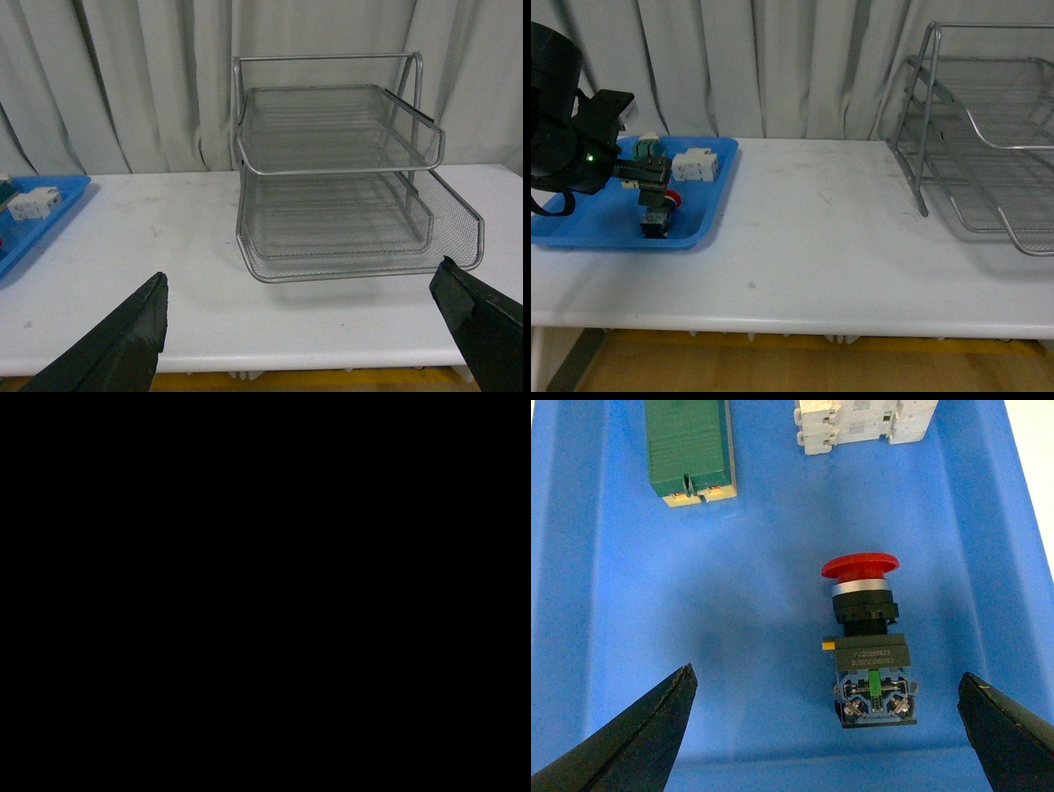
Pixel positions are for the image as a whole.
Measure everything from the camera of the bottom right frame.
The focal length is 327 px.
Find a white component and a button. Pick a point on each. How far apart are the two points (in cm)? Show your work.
White component: pixel (864, 423), depth ≈ 18.5 cm
Button: pixel (870, 653), depth ≈ 14.4 cm
Offset in the image plane ≈ 12.5 cm
Depth offset = 18.5 − 14.4 = 4.1 cm
Straight-line distance = √(offset in the image plane² + depth offset²) = √(12.5² + 4.1²) = 13.2 cm
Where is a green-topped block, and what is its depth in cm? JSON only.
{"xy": [689, 449], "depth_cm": 17.8}
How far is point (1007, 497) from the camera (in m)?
0.159
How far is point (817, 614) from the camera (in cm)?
18.2
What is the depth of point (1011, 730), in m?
0.078
